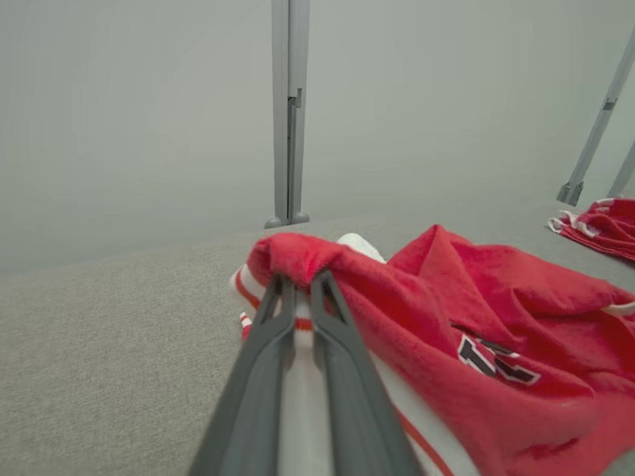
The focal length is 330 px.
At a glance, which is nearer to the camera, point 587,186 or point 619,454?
point 619,454

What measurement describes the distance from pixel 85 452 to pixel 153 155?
19.40 inches

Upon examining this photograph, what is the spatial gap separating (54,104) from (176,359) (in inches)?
18.73

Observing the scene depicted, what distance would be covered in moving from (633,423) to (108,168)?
2.236 feet

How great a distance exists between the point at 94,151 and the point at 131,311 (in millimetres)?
384

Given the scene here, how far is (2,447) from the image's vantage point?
16.5 cm

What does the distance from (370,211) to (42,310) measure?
683 millimetres

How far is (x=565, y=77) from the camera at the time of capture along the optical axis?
2.817ft

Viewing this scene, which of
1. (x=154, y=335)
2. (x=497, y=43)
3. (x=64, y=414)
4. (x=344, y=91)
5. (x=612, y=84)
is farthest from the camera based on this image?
(x=612, y=84)

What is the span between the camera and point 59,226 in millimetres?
545

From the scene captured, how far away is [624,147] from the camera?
978mm

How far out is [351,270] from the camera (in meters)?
0.110

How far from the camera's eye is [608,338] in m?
0.232

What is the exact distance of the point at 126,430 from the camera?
17.8cm

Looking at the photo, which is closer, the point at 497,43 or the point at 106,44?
the point at 106,44

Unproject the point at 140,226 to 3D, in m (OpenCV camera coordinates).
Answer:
(-0.331, -0.021, 0.605)

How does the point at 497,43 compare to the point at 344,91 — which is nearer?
the point at 344,91

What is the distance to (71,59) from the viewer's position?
44.6cm

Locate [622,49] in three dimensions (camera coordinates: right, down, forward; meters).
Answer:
(0.860, -0.532, 0.884)

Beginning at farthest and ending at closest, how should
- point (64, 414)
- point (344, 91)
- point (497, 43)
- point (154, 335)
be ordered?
point (497, 43) → point (344, 91) → point (154, 335) → point (64, 414)

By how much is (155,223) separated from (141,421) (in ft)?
1.627

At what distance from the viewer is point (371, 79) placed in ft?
2.168

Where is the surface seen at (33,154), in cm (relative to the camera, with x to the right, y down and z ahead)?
(-44.0, -12.9, 48.0)
